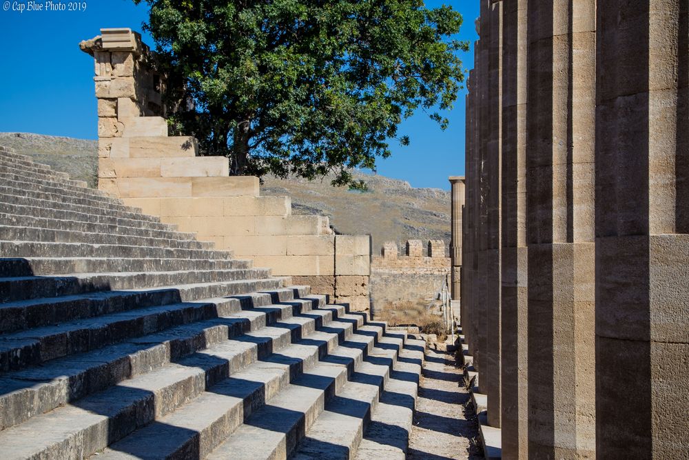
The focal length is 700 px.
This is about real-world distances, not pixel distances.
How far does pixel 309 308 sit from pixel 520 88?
20.8 feet

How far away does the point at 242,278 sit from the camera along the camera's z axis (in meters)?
11.2

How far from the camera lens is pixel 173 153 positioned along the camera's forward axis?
44.7 feet

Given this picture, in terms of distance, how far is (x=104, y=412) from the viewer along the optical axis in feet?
12.2

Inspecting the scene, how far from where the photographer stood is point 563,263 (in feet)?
13.7

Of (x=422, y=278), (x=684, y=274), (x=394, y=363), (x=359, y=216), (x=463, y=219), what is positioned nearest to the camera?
(x=684, y=274)

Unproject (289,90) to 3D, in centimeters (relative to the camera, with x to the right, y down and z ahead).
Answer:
(-121, -310, 1543)

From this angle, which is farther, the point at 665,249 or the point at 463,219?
the point at 463,219

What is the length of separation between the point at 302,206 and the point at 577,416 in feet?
207

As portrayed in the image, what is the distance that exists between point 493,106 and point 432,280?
24.6m

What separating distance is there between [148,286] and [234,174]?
1007 centimetres

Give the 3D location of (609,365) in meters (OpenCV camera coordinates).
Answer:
(1.07, 0.55, 2.82)

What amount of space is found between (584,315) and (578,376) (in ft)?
1.20

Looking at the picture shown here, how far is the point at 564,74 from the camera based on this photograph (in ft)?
13.7

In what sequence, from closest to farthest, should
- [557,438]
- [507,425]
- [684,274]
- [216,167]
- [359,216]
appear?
[684,274]
[557,438]
[507,425]
[216,167]
[359,216]

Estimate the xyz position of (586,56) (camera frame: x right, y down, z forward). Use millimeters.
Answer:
(1447, -1033, 4160)

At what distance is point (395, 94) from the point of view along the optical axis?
17375mm

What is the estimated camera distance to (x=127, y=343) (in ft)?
16.8

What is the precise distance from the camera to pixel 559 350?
417cm

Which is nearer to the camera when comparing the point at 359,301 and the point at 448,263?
the point at 359,301

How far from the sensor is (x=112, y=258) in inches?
303

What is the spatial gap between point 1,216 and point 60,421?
413 centimetres

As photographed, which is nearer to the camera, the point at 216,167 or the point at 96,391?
the point at 96,391
